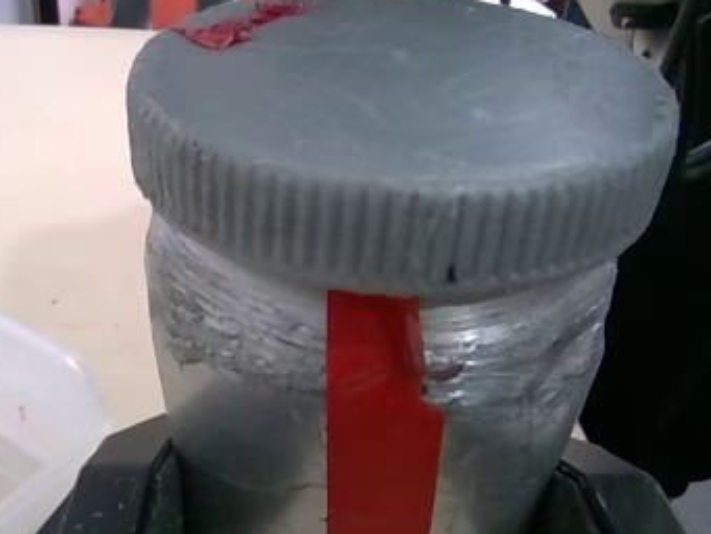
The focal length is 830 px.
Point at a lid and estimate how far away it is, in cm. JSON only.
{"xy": [365, 140], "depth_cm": 6.2}
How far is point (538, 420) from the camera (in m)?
0.071
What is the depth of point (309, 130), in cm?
6.3
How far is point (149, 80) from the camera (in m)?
0.069
